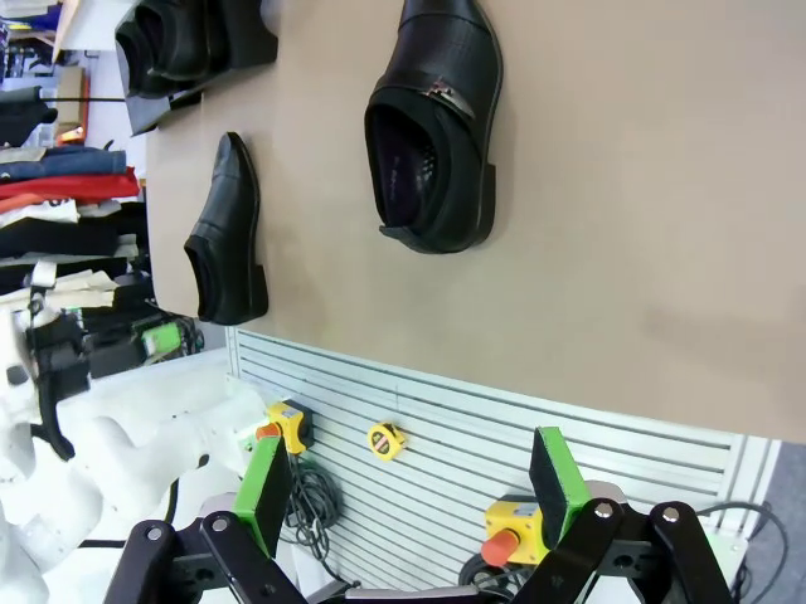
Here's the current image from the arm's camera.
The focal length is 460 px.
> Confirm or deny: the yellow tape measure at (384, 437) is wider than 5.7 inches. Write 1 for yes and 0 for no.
0
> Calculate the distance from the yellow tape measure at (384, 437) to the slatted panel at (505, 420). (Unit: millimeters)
about 211 millimeters
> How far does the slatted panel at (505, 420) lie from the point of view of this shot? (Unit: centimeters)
about 57.7 centimeters
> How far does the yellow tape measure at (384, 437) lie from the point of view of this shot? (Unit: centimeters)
about 70.0 centimeters
